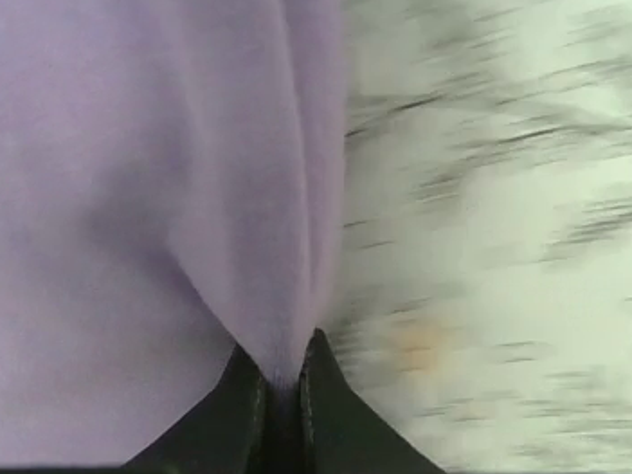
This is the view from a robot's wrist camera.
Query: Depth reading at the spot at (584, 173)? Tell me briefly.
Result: Somewhere near 0.149 meters.
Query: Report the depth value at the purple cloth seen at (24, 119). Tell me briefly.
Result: The purple cloth seen at (24, 119) sits about 0.149 meters away.
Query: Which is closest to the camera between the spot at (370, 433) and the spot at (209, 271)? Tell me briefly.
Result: The spot at (370, 433).
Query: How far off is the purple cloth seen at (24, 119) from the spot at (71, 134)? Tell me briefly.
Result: ~0.011 meters
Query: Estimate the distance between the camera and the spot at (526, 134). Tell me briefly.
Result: Somewhere near 0.147 meters.
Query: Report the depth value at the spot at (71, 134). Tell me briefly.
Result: 0.148 meters, roughly.
